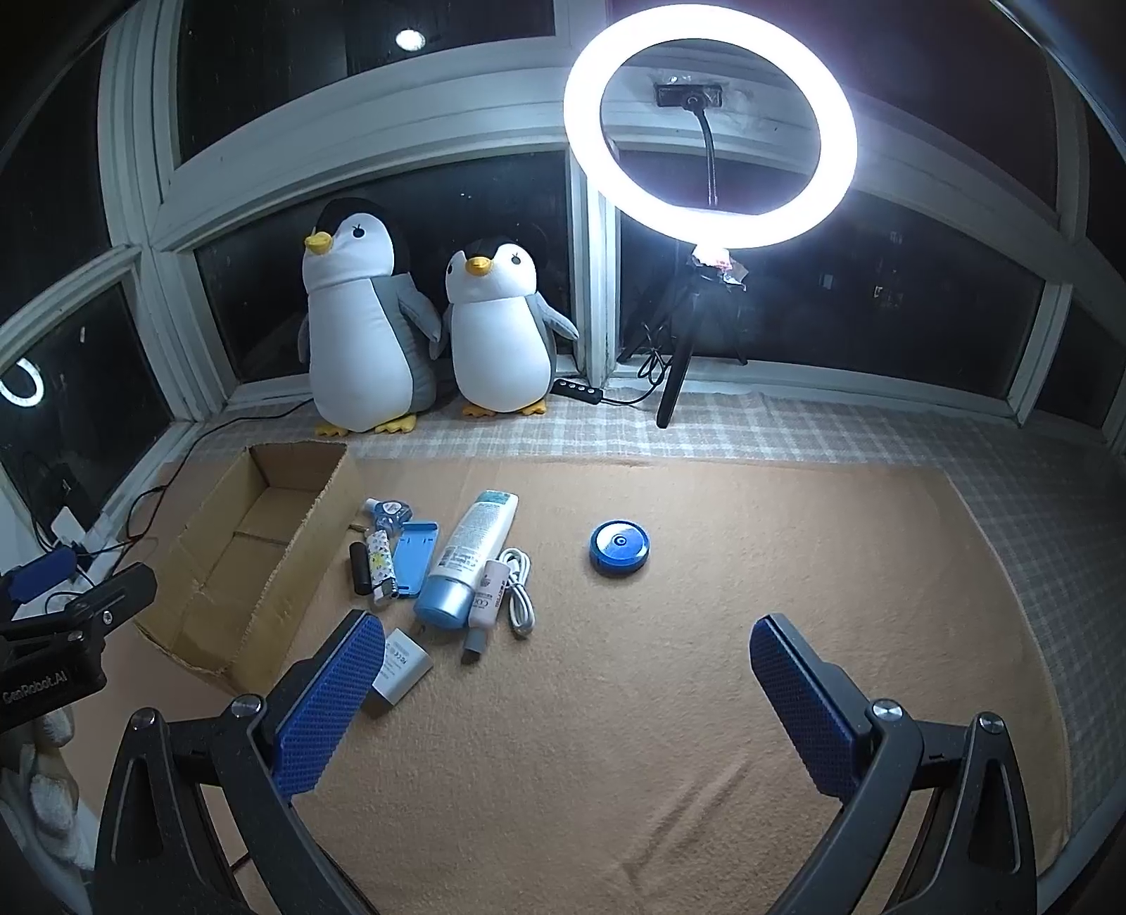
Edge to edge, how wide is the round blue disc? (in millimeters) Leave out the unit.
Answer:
51
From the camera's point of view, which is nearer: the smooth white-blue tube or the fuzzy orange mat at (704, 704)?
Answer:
fuzzy orange mat
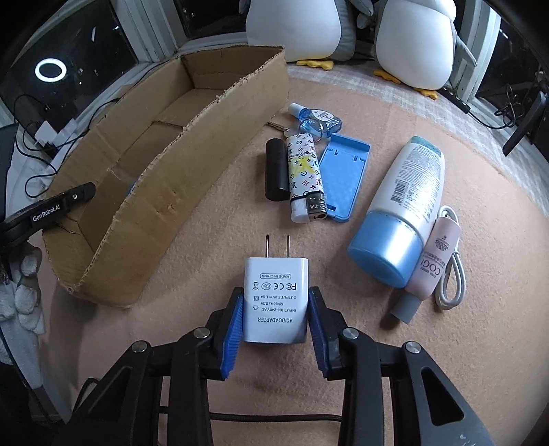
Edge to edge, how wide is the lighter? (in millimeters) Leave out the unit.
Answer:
22
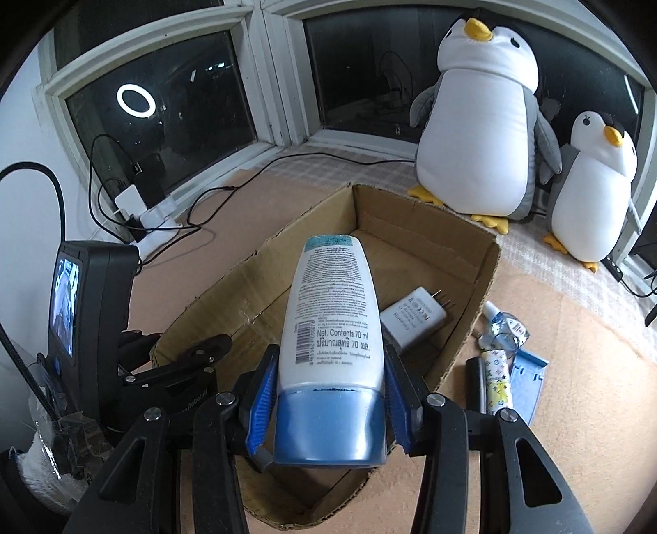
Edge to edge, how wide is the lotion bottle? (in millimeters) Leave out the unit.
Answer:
44
